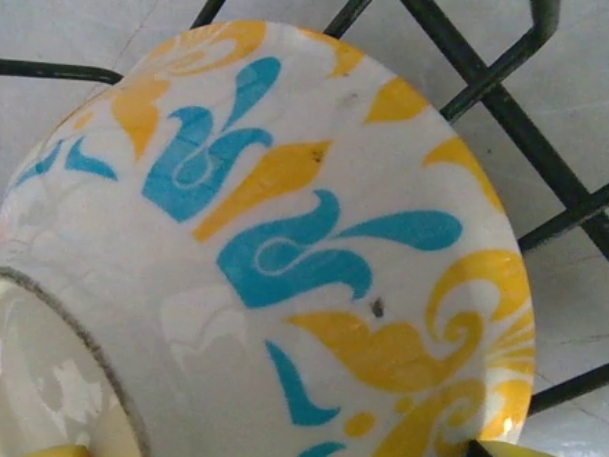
Is the bowl @ column 279, row 292 in excess of 15 centimetres from the lens?
No
Point column 243, row 445 is how far from the bowl @ column 279, row 292 in centimeters? Reply in plain English.
That's roughly 2.2 centimetres.
Need depth of point column 220, row 47 from the camera. Measure in centimeters. Reply in plain English.
Somewhere near 9.1 centimetres.
If I drew a straight line from point column 51, row 7 to point column 348, row 446, how long would it be in centimeters? Reply in plain English.
Roughly 17.2 centimetres in a straight line.
